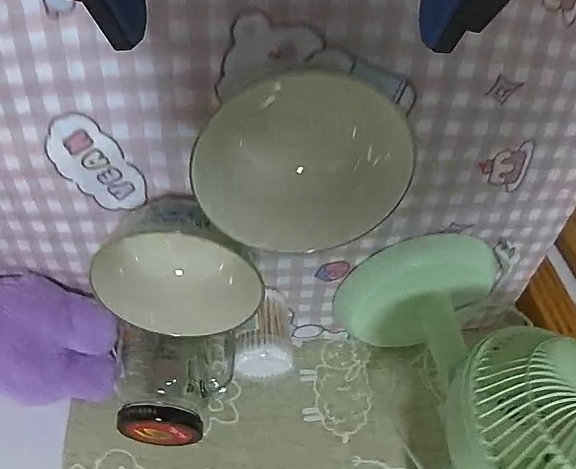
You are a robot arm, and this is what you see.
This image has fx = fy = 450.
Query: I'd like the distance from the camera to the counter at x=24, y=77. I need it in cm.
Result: 25.6 centimeters.
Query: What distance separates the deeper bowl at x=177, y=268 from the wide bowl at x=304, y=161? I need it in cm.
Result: Around 13.9 centimeters, point to point.
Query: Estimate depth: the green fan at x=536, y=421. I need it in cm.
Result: Looks like 22.8 centimeters.
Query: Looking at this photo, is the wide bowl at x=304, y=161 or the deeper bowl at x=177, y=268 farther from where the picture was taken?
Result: The more distant is the deeper bowl.
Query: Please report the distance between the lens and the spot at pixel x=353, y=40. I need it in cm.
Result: I'd estimate 26.1 centimeters.
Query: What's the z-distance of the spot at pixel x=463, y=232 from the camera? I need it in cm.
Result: Estimated at 40.4 centimeters.
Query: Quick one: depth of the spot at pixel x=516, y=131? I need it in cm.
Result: It's roughly 32.3 centimeters from the lens.
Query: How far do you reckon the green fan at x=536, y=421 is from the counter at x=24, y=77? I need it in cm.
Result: Just about 39.6 centimeters.
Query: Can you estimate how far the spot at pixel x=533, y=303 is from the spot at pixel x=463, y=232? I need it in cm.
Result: Around 23.4 centimeters, point to point.
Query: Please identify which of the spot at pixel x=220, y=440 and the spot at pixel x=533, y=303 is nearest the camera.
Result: Looks like the spot at pixel x=220, y=440.
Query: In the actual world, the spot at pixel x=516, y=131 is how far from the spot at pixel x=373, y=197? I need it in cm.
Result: Looks like 15.0 centimeters.
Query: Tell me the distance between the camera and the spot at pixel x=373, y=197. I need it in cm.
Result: Looks like 27.6 centimeters.
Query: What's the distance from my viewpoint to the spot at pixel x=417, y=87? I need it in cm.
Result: It's about 29.0 centimeters away.
